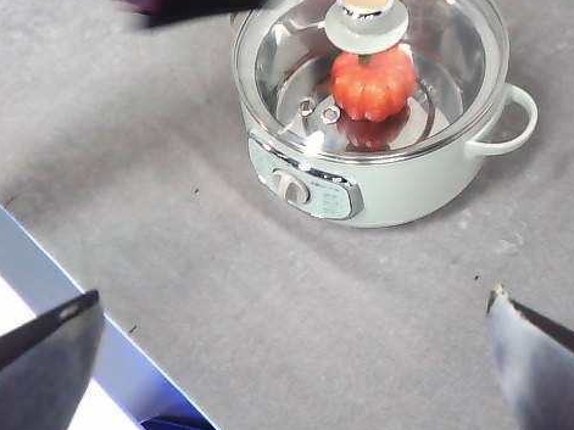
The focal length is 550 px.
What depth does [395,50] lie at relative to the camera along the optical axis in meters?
0.500

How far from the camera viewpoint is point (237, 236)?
1.853ft

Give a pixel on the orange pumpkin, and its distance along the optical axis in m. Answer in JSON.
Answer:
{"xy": [375, 85], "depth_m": 0.498}

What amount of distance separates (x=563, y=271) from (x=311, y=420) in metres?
0.266

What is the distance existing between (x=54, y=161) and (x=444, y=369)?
0.476 meters

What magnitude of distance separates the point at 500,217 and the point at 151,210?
1.177 ft

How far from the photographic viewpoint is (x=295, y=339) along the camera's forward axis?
50.9cm

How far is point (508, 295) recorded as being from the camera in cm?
50.1

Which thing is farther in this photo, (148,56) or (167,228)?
(148,56)

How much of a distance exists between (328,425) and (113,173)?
35.4 centimetres

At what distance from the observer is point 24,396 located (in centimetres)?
9.8

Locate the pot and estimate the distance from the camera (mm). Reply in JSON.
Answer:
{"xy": [397, 189], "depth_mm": 461}

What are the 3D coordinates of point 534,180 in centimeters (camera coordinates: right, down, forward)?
(24.8, -3.4, 54.8)

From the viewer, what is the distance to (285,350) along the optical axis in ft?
1.658

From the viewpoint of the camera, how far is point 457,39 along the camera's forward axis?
50.5 centimetres

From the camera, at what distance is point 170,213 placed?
1.926 ft

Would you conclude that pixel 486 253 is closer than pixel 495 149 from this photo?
No

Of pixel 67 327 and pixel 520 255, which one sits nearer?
pixel 67 327

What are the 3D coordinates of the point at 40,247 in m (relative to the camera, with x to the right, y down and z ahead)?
(-0.257, 0.034, 0.583)
